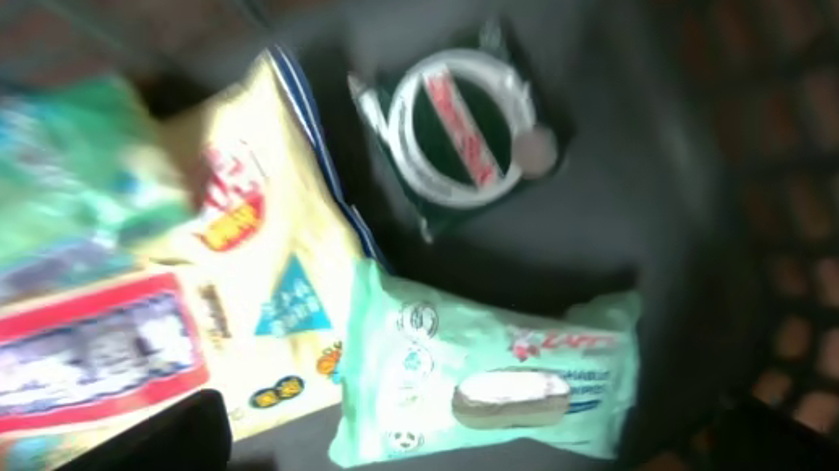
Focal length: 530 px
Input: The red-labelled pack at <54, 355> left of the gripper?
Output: yes
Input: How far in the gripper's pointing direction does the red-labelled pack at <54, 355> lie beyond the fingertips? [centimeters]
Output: around 5.9 cm
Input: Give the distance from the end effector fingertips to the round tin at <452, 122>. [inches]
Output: around 5.0 in
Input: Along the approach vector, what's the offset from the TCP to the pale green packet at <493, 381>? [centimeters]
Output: around 7.9 cm
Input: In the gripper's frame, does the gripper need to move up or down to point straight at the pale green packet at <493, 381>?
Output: down
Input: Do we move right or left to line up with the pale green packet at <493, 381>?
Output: right
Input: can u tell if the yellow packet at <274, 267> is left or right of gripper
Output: left
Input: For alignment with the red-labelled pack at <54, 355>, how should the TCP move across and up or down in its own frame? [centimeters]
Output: left by 12.8 cm, down by 3.4 cm
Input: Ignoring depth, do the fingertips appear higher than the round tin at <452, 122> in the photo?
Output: no
